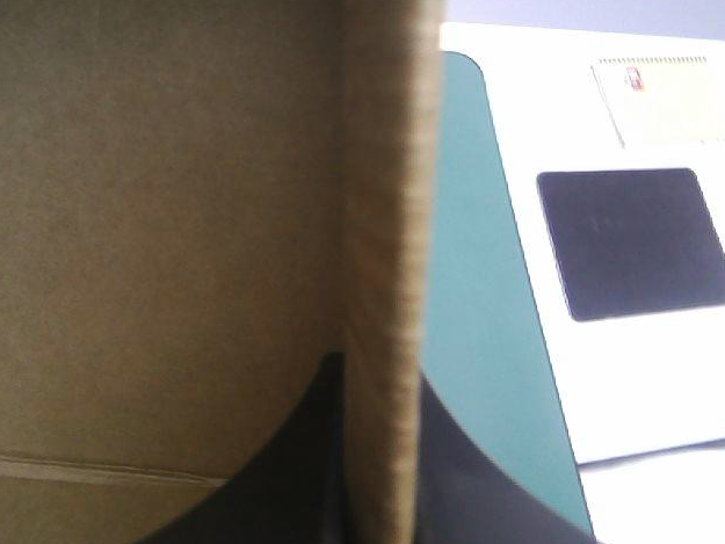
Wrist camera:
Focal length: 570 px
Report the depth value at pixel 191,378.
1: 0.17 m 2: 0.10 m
1: 0.17 m
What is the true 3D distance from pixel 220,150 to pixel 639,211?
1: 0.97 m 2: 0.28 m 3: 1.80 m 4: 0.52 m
4: 0.52 m
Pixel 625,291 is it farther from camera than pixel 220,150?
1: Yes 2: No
1: Yes
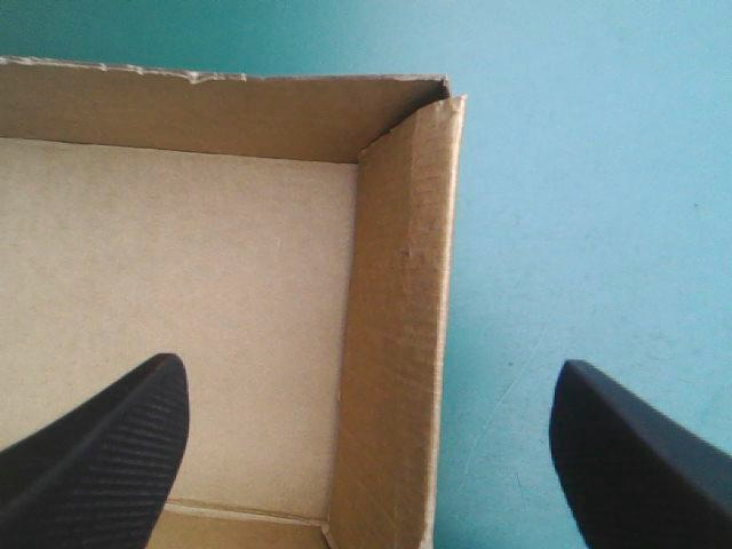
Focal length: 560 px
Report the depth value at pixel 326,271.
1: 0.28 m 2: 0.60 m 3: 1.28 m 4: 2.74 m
1: 0.28 m
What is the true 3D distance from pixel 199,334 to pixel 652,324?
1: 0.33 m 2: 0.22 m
2: 0.22 m
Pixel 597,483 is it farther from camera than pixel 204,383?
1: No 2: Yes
1: No
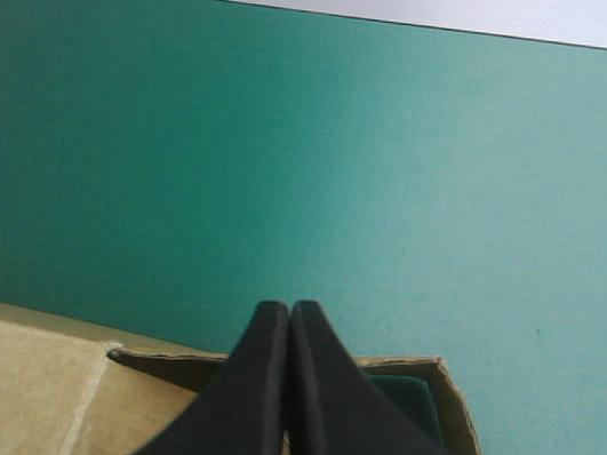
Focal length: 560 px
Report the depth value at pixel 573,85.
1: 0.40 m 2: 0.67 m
1: 0.40 m
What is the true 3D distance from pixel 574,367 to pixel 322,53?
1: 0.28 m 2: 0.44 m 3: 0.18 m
1: 0.28 m
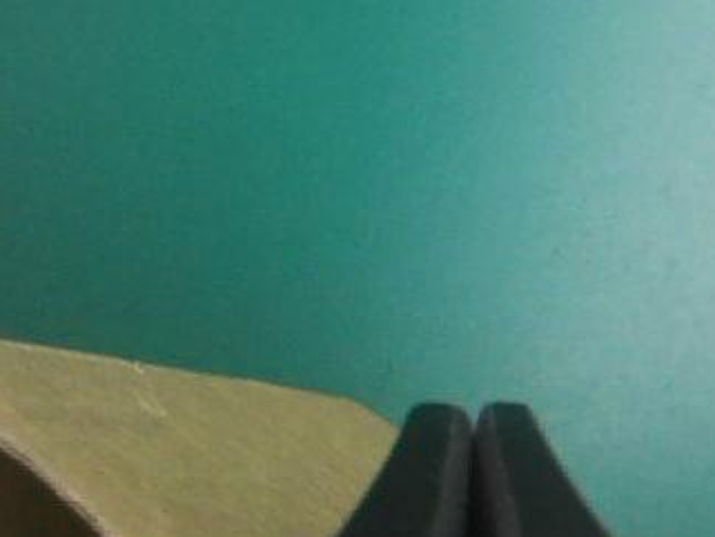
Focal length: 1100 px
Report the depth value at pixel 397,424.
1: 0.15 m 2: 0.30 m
2: 0.30 m
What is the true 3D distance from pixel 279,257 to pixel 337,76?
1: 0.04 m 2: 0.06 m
2: 0.06 m
